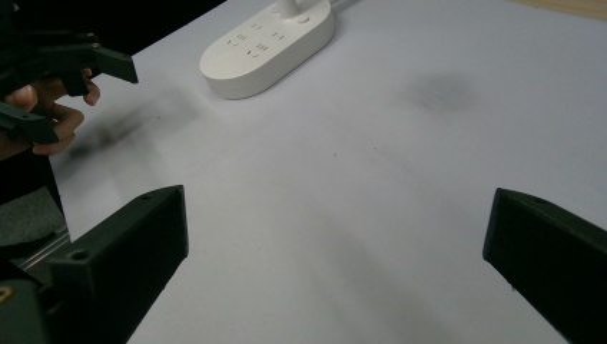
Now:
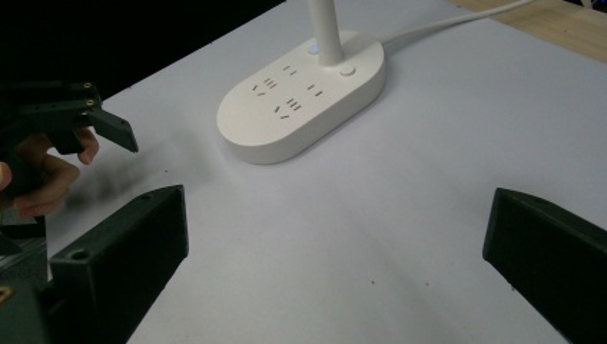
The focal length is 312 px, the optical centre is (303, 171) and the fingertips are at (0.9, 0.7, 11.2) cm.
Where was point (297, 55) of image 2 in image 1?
[262, 15]
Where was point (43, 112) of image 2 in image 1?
[57, 51]
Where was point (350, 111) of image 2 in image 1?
[308, 50]
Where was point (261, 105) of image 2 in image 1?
[235, 51]
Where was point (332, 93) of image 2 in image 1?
[292, 36]
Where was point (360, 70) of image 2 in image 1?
[312, 18]
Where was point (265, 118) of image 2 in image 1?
[240, 58]
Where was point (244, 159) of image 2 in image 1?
[224, 97]
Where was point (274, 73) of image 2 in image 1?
[244, 30]
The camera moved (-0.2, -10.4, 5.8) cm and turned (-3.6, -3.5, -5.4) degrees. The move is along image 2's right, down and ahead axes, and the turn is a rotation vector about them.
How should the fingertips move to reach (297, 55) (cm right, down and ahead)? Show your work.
Match in image 1: (262, 15)
Lens distortion: small
With the camera's turn undone = (262, 15) rotated by (3.6, 3.5, 5.4) degrees = (296, -12)
Parallax in y = -12 - 55 = -67 px
Pixels from centre = -12 - 171 = -183 px
Depth = (focal length * move down - pixels from centre * move ahead) / parallax = (312 * (-10.4) - (-183) * 5.8) / (-67) = (-3244.8 - (-1061.4)) / (-67) = -2183.4 / (-67) = 32.6 cm
Right of the camera = (x - centre x) * depth / focal length = (297 - 303) * 32.6 / 312 = -0.6 cm
Down from the camera = (y - centre y) * depth / focal length = (55 - 171) * 32.6 / 312 = -12.1 cm
From the fingertips = (right, down, depth) - fingertips = (-0.6, -12.1, 32.6) - (0.9, 0.7, 11.2) = (-1.5, -12.8, 21.4) cm
Between the fingers? no
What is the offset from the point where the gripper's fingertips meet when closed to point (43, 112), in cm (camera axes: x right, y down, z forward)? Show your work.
Match in image 1: (57, 51)
Lens distortion: small
With the camera's turn undone = (57, 51) rotated by (3.6, 3.5, 5.4) degrees = (93, 12)
Parallax in y = 12 - 112 = -100 px
Pixels from centre = 12 - 171 = -159 px
Depth = (focal length * move down - pixels from centre * move ahead) / parallax = (312 * (-10.4) - (-159) * 5.8) / (-100) = (-3244.8 - (-922.2)) / (-100) = -2322.6 / (-100) = 23.2 cm
Right of the camera: about -19.5 cm
Down from the camera: about -4.4 cm
From the fingertips = (right, down, depth) - fingertips = (-19.5, -4.4, 23.2) - (0.9, 0.7, 11.2) = (-20.4, -5.1, 12.0) cm
Between the fingers? no
